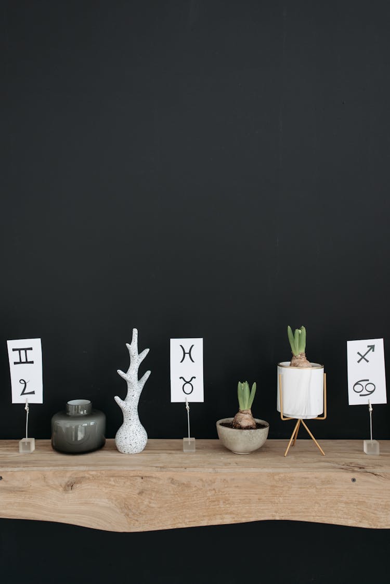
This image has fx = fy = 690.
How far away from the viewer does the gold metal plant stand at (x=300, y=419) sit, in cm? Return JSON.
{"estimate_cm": 153}
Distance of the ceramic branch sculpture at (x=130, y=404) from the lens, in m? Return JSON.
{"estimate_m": 1.52}
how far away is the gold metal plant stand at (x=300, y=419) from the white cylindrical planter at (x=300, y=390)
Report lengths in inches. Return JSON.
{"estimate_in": 3}
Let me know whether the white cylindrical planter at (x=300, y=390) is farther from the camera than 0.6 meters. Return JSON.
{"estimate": true}
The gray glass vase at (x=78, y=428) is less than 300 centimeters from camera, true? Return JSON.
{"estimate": true}
